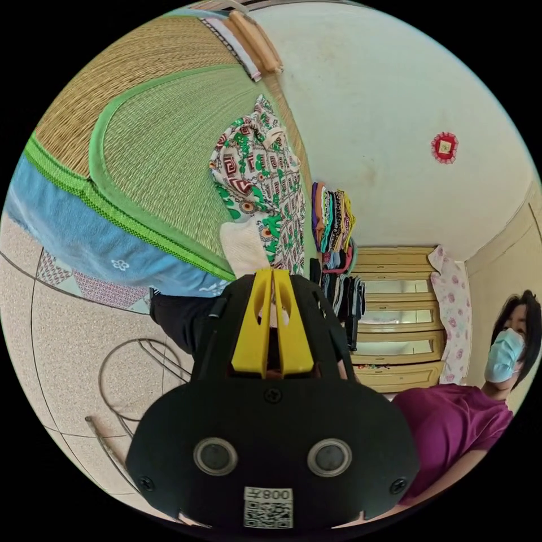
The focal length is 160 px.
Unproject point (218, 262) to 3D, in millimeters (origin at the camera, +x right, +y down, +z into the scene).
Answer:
(-95, -23, 264)

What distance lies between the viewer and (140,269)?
0.191 meters

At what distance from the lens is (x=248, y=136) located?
13.72 inches

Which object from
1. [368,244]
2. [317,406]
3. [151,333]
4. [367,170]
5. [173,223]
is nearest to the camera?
[317,406]

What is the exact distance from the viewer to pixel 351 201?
1.564 m

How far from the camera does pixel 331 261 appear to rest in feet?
6.260

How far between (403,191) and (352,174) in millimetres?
637

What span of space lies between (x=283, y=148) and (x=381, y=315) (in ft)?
7.880

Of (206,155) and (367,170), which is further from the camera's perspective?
(367,170)

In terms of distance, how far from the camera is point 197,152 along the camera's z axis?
8.37 inches

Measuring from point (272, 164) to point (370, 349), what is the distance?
250.3cm

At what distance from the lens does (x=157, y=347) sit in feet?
2.436

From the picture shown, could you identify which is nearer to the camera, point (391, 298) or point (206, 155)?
point (206, 155)

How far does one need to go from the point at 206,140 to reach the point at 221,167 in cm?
6.6

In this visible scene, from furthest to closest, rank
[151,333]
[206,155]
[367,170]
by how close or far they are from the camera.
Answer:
[367,170] → [151,333] → [206,155]

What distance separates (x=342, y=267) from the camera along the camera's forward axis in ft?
6.236

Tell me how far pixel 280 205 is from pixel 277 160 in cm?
20.7

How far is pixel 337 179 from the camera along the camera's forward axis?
1327 millimetres

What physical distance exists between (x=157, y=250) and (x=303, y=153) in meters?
1.308

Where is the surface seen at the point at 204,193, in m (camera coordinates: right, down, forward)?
(-0.118, -0.141, 0.237)

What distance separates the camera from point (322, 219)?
48.82 inches

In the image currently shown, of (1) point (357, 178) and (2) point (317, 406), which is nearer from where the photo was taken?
(2) point (317, 406)

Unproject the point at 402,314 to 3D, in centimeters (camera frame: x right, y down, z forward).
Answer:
(194.1, 57.4, 188.6)
